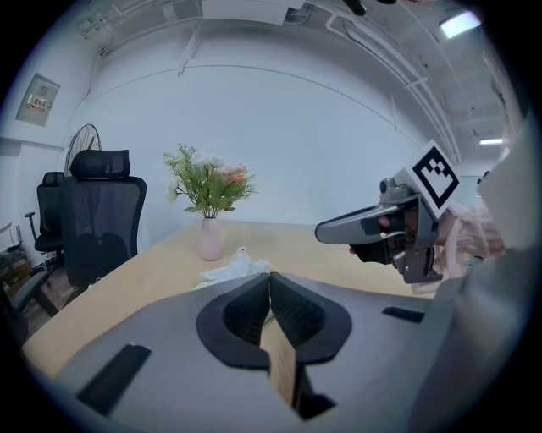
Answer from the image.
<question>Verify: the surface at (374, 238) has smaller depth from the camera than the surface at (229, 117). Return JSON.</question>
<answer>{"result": true}</answer>
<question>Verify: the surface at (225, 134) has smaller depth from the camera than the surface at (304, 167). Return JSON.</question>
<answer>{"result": true}</answer>
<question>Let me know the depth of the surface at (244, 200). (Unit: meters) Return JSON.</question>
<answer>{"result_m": 0.891}</answer>
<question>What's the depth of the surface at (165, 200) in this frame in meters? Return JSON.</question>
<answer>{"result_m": 0.779}</answer>
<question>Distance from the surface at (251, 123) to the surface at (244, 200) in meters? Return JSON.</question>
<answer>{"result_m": 0.588}</answer>
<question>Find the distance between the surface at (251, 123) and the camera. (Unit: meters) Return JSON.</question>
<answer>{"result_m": 0.826}</answer>
